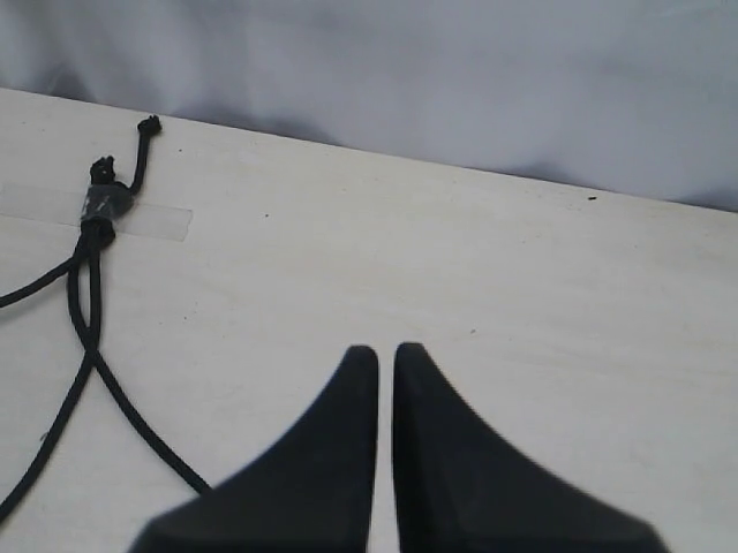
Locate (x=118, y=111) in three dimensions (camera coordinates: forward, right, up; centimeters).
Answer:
(50.7, -22.1, 12.6)

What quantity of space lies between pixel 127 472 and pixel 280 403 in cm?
9.4

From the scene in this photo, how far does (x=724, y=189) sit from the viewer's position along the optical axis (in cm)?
49.7

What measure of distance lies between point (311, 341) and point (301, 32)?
23.3cm

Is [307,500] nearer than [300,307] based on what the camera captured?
Yes

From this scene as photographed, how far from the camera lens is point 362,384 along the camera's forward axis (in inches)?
3.77

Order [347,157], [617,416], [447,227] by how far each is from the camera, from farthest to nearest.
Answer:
[347,157]
[447,227]
[617,416]

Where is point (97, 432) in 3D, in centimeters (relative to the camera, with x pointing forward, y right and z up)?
(34.1, -16.1, -10.6)

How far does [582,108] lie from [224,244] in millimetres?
299

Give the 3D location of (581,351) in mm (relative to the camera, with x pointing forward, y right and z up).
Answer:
(407, 153, -70)

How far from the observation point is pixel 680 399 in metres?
0.393

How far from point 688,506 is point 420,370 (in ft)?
1.112

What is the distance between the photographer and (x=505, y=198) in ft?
1.612

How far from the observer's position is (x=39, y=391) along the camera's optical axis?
0.351 meters

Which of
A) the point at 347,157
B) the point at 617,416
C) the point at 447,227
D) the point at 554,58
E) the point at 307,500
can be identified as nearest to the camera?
the point at 307,500

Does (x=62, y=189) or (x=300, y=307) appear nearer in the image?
(x=300, y=307)

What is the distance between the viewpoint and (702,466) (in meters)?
0.366

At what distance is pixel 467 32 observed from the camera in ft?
1.356

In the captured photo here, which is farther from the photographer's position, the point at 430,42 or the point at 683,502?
the point at 430,42

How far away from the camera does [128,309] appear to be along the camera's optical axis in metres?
0.391

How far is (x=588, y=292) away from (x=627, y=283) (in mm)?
35

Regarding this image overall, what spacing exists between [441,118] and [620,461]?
288mm

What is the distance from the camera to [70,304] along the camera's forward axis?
0.384 meters
